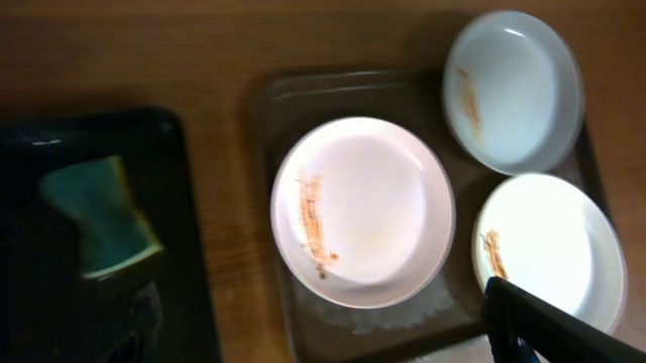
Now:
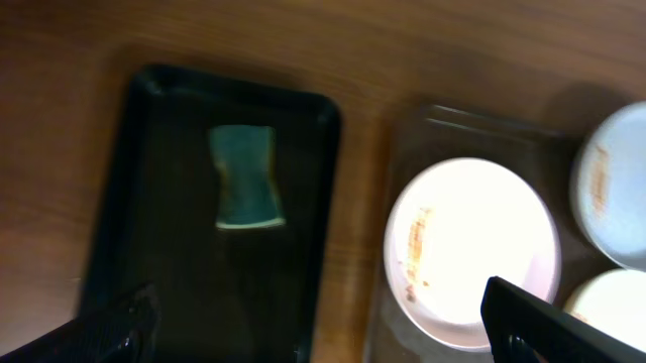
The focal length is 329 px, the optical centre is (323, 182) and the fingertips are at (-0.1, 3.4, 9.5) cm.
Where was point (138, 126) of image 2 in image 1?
out of view
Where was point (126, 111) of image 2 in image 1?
out of view
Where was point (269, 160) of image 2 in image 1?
[125, 190]
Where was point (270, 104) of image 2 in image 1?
[102, 132]
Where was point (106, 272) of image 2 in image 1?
out of view
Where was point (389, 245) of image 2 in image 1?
[279, 233]
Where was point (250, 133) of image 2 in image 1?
[87, 171]
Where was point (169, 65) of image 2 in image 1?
out of view
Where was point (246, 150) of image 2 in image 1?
[89, 189]
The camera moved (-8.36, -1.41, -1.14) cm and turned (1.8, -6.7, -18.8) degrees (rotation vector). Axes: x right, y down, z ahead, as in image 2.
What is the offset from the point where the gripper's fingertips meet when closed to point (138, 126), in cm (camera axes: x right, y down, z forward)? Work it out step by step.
In image 1: out of view, so can't triangulate
Depth by eye ~ 29.1 cm
Right of the camera = (x - centre x) * depth / focal length = (138 - 323) * 29.1 / 329 = -16.4 cm
Down from the camera = (y - centre y) * depth / focal length = (126 - 182) * 29.1 / 329 = -5.0 cm
Offset = (right, down, depth) - fingertips = (-16.4, -5.0, 29.1) - (-0.1, 3.4, 9.5) = (-16.3, -8.4, 19.6) cm
Between the fingers? no
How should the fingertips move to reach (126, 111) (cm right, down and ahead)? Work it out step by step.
In image 1: out of view, so can't triangulate
Depth by eye ~ 27.4 cm
Right of the camera ~ -16.6 cm
Down from the camera ~ -6.0 cm
Offset = (right, down, depth) - fingertips = (-16.6, -6.0, 27.4) - (-0.1, 3.4, 9.5) = (-16.5, -9.4, 17.9) cm
Between the fingers? no
